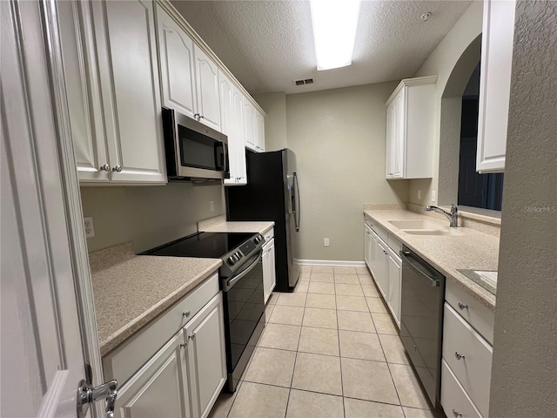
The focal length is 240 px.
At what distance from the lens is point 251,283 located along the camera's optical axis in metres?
1.82

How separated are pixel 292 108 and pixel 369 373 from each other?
11.1 ft

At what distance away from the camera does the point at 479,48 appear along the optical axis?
2002 mm

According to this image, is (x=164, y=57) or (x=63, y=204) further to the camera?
(x=164, y=57)

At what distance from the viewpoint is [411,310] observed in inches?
64.6

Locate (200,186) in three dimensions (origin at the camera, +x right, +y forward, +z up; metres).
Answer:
(-0.79, 2.40, 0.22)

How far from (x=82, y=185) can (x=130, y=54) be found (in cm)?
67

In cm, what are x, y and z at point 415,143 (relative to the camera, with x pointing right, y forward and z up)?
(156, 270, 75)

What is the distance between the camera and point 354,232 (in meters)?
3.65

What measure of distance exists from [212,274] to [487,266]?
1406 millimetres

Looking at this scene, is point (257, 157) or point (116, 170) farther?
point (257, 157)

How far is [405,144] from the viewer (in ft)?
8.94

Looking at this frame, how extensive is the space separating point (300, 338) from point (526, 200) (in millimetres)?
1994

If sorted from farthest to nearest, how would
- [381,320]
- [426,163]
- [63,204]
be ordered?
[426,163], [381,320], [63,204]

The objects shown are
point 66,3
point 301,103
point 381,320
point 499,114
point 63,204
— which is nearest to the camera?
point 63,204

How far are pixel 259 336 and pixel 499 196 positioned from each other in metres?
2.37

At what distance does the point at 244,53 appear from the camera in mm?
2514

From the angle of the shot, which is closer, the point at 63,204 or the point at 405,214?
the point at 63,204

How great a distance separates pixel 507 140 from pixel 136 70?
1.49m

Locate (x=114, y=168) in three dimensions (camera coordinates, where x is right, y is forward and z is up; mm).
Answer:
(-733, 1063, 181)

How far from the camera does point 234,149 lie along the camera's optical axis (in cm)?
244

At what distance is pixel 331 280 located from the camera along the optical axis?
10.7 ft

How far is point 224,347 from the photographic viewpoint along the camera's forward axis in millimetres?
1423
